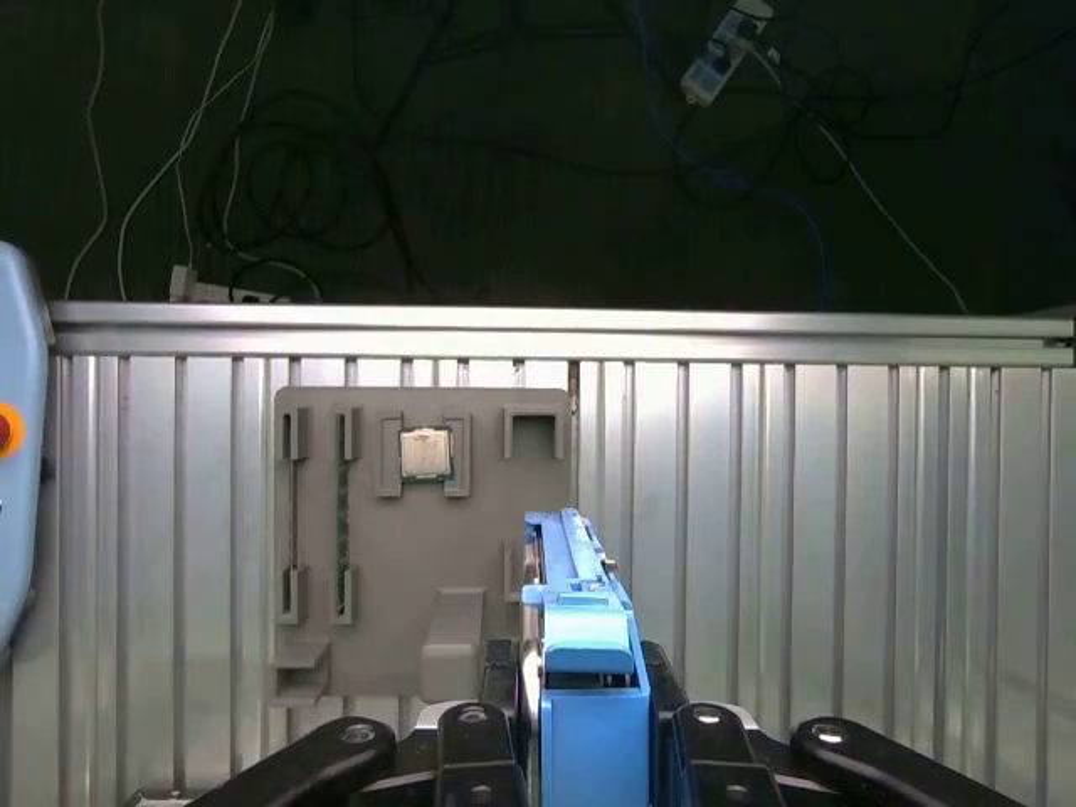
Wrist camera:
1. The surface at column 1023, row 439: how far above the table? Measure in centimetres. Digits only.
0.0
